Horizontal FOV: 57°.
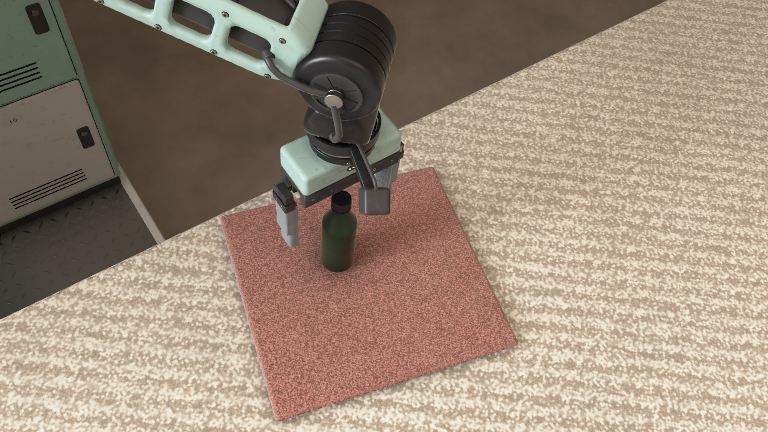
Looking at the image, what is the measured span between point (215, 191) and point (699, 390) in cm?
126.4

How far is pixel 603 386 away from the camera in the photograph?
31.82 inches

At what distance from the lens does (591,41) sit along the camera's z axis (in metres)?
1.130

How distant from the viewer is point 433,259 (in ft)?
2.850

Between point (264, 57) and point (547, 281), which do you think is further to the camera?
point (547, 281)

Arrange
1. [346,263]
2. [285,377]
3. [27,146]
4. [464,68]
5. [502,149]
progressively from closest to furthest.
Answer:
1. [285,377]
2. [346,263]
3. [502,149]
4. [27,146]
5. [464,68]

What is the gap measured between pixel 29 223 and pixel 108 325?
2.720 ft

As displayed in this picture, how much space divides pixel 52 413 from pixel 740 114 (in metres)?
1.014

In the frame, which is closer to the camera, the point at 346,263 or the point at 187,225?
the point at 346,263

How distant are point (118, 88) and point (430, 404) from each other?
149.2cm

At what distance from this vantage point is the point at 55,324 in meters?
0.789

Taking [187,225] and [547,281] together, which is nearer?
[547,281]

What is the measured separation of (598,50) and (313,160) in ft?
2.141

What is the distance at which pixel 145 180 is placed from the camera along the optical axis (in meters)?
1.768

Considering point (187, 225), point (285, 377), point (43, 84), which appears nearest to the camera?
point (285, 377)

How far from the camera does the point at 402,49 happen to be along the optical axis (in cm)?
210.9

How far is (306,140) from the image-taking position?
2.188 feet

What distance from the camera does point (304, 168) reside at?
2.128 feet

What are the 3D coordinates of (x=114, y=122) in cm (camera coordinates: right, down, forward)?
(-71.0, -24.6, 185.9)

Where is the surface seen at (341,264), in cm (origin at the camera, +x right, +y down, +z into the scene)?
(-5.0, 5.7, 82.8)

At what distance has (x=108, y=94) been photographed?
1.910 metres

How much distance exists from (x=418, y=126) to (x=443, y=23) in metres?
1.288

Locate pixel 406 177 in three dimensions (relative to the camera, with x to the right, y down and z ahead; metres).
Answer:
(0.030, -0.051, 0.934)
